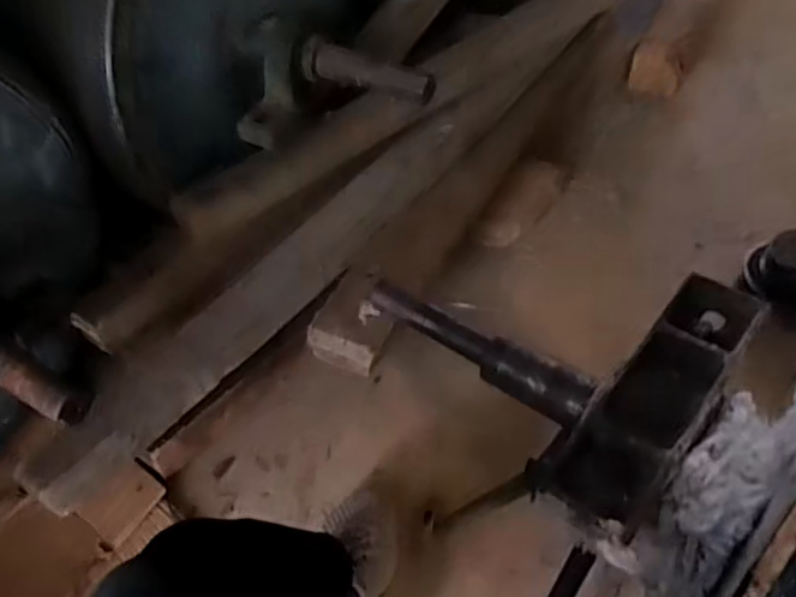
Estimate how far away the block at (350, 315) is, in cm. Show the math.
Edge pixels: (376, 273), (331, 365)
Actual size ≈ 14.8 cm
Apparent size = √((376 - 331)² + (365 - 273)²) = 102 px
Focal length ≈ 710 px
Depth = focal length · actual size / apparent size = 710 · 14.8 / 102 = 103.0 cm
